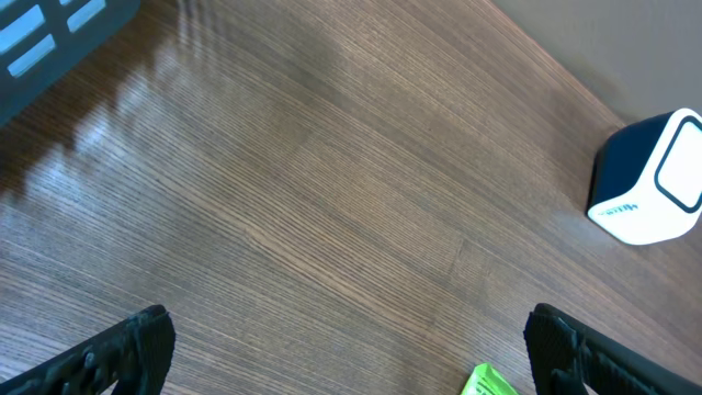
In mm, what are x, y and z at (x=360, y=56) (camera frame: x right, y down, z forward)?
(8, -128, 321)

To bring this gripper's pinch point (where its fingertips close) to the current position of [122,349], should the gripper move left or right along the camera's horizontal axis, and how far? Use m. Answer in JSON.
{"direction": "left", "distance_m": 0.048}

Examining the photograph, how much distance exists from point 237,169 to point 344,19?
177mm

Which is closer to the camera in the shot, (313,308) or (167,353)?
(167,353)

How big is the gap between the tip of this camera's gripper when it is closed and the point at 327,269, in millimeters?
169

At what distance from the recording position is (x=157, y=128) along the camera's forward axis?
23.8 cm

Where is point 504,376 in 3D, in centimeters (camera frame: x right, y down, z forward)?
(13.0, 15.2, 30.0)

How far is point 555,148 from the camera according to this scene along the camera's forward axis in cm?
39.8

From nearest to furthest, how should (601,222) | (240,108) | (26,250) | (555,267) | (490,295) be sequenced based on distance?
(26,250) < (240,108) < (490,295) < (555,267) < (601,222)

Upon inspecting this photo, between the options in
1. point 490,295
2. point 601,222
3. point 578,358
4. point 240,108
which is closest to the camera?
point 578,358

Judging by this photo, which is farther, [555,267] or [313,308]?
[555,267]

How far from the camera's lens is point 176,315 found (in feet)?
0.712

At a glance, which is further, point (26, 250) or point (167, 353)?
point (26, 250)

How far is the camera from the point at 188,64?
25.7 cm

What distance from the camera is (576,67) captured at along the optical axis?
1.446 feet

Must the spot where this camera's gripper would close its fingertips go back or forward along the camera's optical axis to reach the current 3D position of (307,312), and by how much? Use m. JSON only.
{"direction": "forward", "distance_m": 0.154}

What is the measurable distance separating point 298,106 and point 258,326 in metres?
0.166

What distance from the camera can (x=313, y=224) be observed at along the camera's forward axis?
0.265 meters

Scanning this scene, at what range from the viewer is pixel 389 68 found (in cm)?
33.1

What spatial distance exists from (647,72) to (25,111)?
58.4cm

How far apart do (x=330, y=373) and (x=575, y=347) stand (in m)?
0.202

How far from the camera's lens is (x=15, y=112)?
0.676 feet

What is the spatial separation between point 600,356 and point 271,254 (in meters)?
0.209

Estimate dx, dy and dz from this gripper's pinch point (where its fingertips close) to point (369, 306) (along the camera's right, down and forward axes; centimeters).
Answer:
(1.4, 4.7, 17.3)

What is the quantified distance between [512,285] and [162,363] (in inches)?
12.23

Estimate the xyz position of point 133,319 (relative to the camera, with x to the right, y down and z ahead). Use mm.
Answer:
(-51, 28, 82)

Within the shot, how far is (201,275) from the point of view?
228mm
